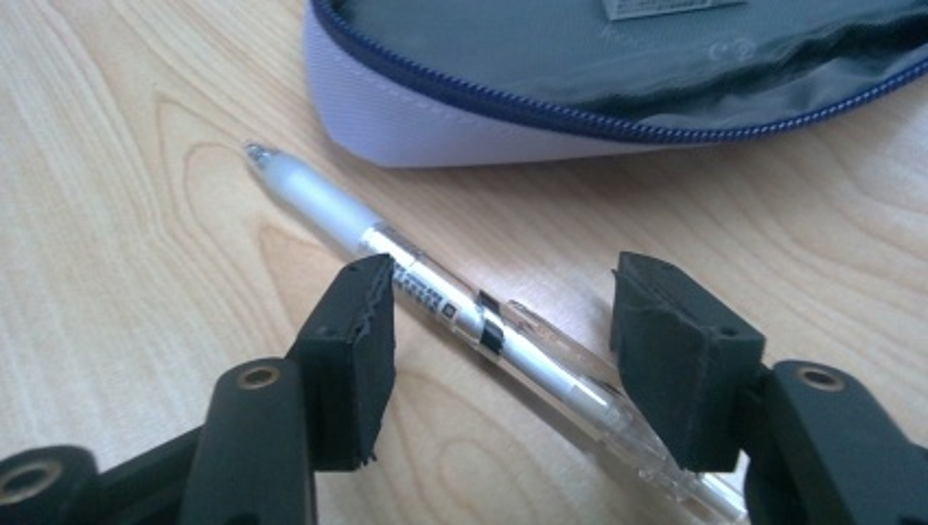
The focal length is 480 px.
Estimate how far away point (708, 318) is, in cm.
7.0
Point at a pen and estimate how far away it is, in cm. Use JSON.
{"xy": [500, 329], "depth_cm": 10.4}
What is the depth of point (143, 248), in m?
0.130
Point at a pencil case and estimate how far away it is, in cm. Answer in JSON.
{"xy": [585, 88], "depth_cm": 12.9}
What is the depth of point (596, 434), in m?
0.097
